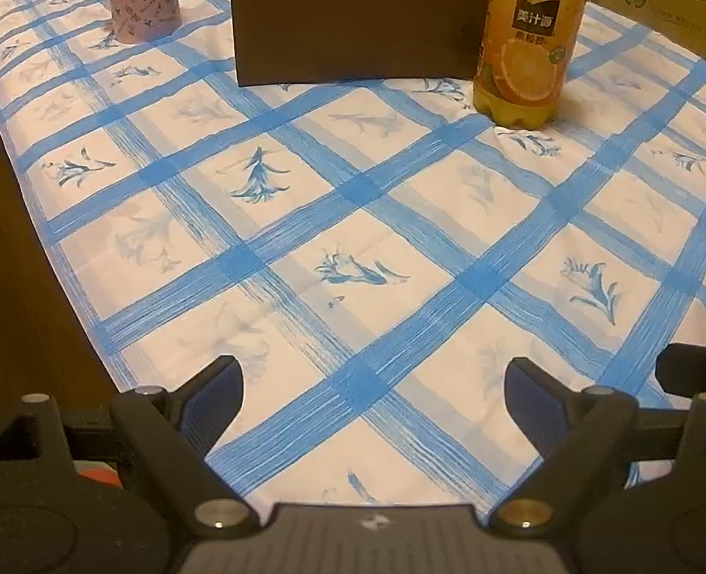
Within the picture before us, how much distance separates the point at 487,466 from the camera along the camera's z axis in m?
0.258

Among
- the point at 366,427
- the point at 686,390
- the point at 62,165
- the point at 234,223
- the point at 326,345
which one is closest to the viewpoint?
the point at 686,390

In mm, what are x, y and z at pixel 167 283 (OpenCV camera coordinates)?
(-121, -1, 324)

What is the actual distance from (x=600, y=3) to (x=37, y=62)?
2.765 feet

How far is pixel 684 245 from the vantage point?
1.179 ft

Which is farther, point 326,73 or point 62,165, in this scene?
point 326,73

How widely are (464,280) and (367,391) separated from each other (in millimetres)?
103

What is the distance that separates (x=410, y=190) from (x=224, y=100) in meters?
0.203

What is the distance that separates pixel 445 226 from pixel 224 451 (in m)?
0.215

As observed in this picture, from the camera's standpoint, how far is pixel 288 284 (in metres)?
0.328

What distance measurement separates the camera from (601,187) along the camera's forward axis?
40.1cm

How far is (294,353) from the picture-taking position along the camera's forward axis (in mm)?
298

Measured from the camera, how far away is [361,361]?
0.297m

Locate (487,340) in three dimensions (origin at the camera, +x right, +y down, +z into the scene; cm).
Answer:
(8.1, 3.3, 30.8)

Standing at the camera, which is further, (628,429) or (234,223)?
(234,223)

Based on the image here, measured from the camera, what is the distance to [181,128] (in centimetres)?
42.4

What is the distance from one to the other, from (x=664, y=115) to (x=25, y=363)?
1.108m

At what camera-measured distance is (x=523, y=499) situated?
0.210ft

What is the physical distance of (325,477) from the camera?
0.254 meters

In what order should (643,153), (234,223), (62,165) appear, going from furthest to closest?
1. (643,153)
2. (62,165)
3. (234,223)

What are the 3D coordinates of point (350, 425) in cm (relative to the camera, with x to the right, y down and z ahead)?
(-0.2, 7.5, 27.3)

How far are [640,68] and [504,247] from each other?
1.362 ft

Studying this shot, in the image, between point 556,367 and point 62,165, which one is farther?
point 62,165
